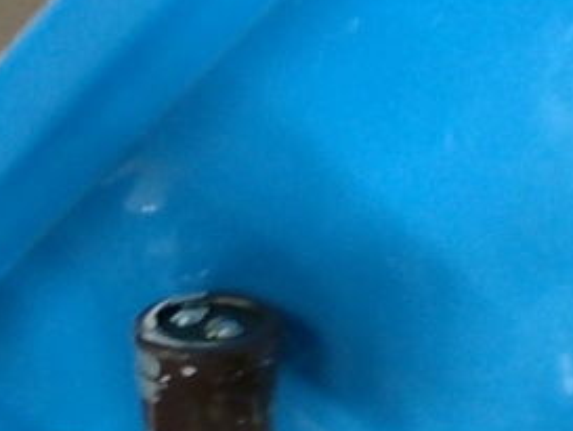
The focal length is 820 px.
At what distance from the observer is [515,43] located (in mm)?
150

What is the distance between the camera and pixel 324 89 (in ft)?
0.515

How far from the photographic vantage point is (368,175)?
161 mm

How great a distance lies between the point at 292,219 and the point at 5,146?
0.190 ft

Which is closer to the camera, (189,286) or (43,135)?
(43,135)

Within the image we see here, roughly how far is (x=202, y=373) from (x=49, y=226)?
5.0cm

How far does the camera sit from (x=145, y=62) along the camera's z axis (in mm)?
141

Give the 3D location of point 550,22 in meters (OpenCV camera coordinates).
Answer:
(0.049, -0.036, 0.148)

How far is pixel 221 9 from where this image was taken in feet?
0.482

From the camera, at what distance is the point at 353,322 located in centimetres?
17.1

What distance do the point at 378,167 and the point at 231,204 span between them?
3.1 centimetres

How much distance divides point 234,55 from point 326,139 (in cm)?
2.4

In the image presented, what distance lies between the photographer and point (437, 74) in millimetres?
154

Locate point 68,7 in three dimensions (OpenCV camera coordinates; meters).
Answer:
(-0.034, -0.033, 0.128)

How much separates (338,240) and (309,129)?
2.4 cm

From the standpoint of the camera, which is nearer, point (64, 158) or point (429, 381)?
point (64, 158)

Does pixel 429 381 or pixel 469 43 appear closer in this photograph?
pixel 469 43

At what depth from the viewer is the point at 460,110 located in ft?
0.509

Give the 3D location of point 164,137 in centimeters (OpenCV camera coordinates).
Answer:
(-2.4, -1.6, 16.4)

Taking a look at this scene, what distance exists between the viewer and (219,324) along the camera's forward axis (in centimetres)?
15.6
